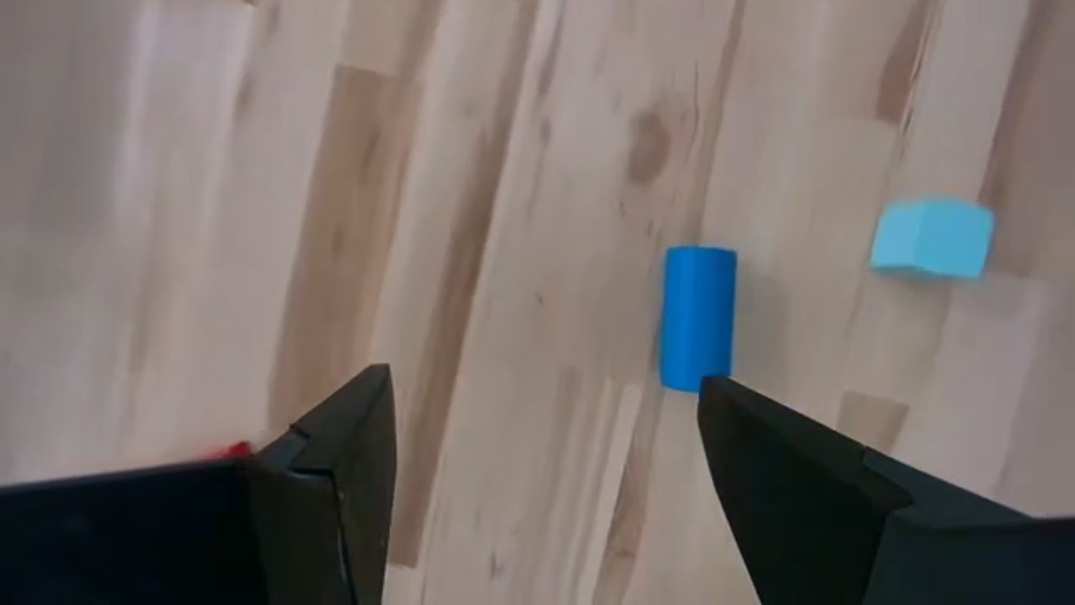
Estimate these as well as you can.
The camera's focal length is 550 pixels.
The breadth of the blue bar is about 30 mm.
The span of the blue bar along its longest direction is 63 mm.
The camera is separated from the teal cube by 233 mm.
